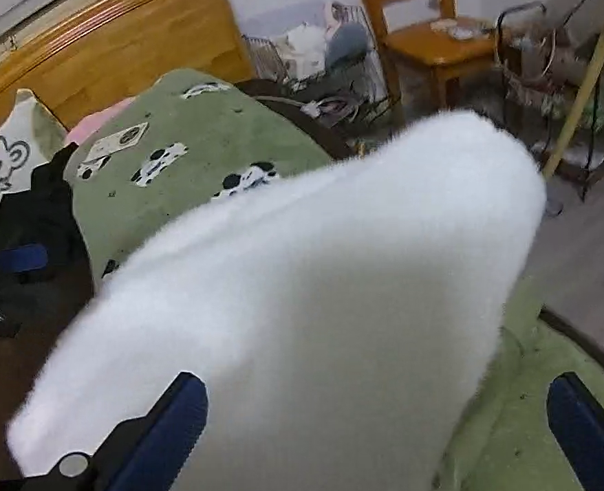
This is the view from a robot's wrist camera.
Input: Looking at this photo, what's the depth of pixel (x=470, y=100)? [cm]
Output: Roughly 151.3 centimetres.
Input: Can you tell me whether pixel (x=479, y=423) or pixel (x=587, y=203) is closer to the camera?
Output: Pixel (x=479, y=423) is nearer the lens.
Input: Between pixel (x=360, y=104) and the wooden headboard at pixel (x=88, y=45), which is further from where the shot was taken?
Output: That would be pixel (x=360, y=104).
